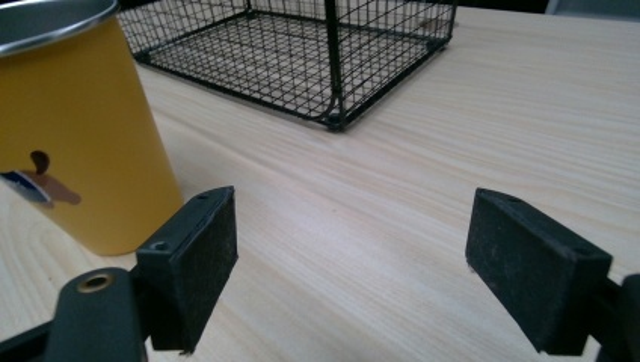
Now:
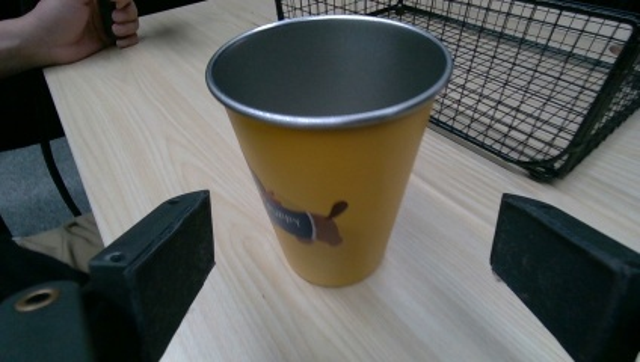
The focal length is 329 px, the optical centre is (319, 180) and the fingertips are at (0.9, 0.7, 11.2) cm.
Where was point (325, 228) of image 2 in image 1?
[49, 186]
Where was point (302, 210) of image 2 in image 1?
[11, 169]
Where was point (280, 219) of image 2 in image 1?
[12, 187]
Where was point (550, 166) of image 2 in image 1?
[331, 115]
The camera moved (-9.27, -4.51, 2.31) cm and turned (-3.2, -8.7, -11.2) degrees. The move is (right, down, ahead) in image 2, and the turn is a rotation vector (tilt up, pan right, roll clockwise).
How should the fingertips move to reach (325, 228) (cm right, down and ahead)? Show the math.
In image 1: (49, 186)
Lens distortion: small
With the camera's turn undone = (49, 186) rotated by (3.2, 8.7, 11.2) degrees = (128, 125)
Parallax in x = 128 - 325 = -197 px
Pixels from centre = 128 - 319 = -191 px
Depth = (focal length · move right - pixels from centre · move ahead) / parallax = (329 · (-9.27) - (-191) · 2.31) / (-197) = (-3049.83 - (-441.21)) / (-197) = -2608.62 / (-197) = 13.2 cm
Right of the camera = (x - centre x) · depth / focal length = (325 - 319) · 13.2 / 329 = 0.2 cm
Down from the camera = (y - centre y) · depth / focal length = (228 - 180) · 13.2 / 329 = 1.9 cm
Offset = (right, down, depth) - fingertips = (0.2, 1.9, 13.2) - (0.9, 0.7, 11.2) = (-0.7, 1.2, 2.0) cm
Would the fingertips close on that exact spot? no
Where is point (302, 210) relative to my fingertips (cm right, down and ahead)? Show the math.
In image 1: (11, 169)
Lens distortion: small
With the camera's turn undone = (11, 169) rotated by (3.2, 8.7, 11.2) degrees = (100, 104)
Parallax in x = 100 - 302 = -202 px
Pixels from centre = 100 - 319 = -219 px
Depth = (focal length · move right - pixels from centre · move ahead) / parallax = (329 · (-9.27) - (-219) · 2.31) / (-202) = (-3049.83 - (-505.89)) / (-202) = -2543.94 / (-202) = 12.6 cm
Right of the camera = (x - centre x) · depth / focal length = (302 - 319) · 12.6 / 329 = -0.7 cm
Down from the camera = (y - centre y) · depth / focal length = (210 - 180) · 12.6 / 329 = 1.1 cm
Offset = (right, down, depth) - fingertips = (-0.7, 1.1, 12.6) - (0.9, 0.7, 11.2) = (-1.6, 0.4, 1.4) cm
Would the fingertips close on that exact spot? maybe
